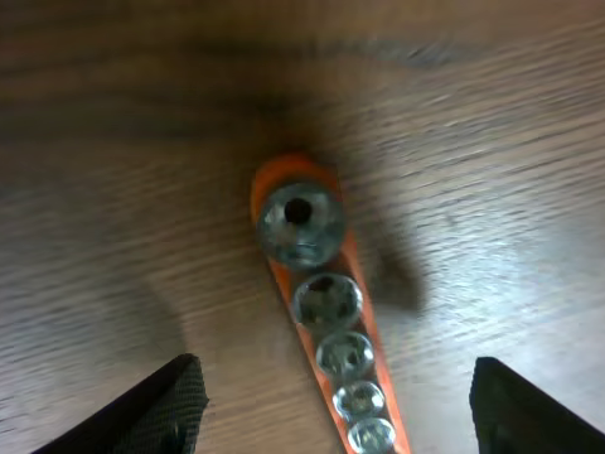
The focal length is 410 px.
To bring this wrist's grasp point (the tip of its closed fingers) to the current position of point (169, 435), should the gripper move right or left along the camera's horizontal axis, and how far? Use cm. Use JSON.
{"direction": "left", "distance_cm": 3.3}

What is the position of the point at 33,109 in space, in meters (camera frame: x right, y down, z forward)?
(-0.051, -0.023, 0.082)

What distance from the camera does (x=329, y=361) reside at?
0.285 feet

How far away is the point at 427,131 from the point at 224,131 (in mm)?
44

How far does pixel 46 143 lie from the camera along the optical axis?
0.276ft

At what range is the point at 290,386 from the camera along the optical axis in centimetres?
11.3

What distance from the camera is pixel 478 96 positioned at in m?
0.086

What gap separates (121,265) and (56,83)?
0.129 ft

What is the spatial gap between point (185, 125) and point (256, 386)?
7.0 cm

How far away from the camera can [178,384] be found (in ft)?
0.273

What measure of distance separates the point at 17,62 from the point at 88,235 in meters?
0.035

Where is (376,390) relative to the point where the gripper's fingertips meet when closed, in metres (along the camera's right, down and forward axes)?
(0.010, 0.003, -0.002)

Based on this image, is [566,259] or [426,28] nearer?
[426,28]

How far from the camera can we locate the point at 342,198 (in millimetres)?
93

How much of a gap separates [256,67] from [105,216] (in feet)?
0.148

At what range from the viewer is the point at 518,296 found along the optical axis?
107mm

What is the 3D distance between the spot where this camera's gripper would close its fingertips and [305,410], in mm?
29

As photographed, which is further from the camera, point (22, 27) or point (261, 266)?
point (261, 266)

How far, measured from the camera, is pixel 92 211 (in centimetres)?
9.0

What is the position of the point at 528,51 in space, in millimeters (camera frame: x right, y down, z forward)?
(49, -38, 83)

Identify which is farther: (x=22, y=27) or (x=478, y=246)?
(x=478, y=246)

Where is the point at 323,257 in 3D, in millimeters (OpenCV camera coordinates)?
(4, 6, 75)

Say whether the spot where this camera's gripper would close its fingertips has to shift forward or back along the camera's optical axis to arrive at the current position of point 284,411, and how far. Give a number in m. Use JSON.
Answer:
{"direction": "forward", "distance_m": 0.021}

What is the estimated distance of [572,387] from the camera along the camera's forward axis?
12.2 cm

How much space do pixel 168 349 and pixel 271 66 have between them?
2.85 inches
